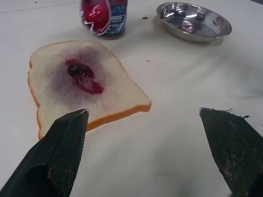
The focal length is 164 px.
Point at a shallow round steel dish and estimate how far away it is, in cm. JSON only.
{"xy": [194, 21], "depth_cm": 34.5}
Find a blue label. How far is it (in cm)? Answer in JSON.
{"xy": [117, 20], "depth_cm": 24.2}
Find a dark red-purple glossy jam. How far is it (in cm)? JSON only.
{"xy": [83, 76], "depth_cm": 18.3}
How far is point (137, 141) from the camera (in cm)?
15.4
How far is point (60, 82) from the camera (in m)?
0.173
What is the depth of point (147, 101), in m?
0.176
